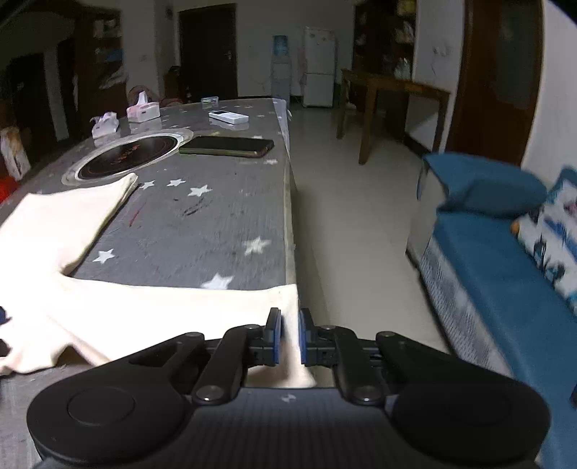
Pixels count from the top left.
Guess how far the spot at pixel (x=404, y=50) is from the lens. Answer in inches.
I'd say 90.4 inches.
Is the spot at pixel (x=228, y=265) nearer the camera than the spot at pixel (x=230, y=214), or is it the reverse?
The spot at pixel (x=228, y=265) is closer.
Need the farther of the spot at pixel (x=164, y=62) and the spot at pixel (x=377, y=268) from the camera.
Looks like the spot at pixel (x=164, y=62).
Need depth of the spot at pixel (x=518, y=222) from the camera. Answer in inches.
I'd say 31.2 inches.
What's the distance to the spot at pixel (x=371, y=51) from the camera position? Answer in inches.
The spot at pixel (x=371, y=51) sits about 129.9 inches away.
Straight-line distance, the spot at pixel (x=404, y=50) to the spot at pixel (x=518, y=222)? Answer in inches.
I get 107.5 inches.
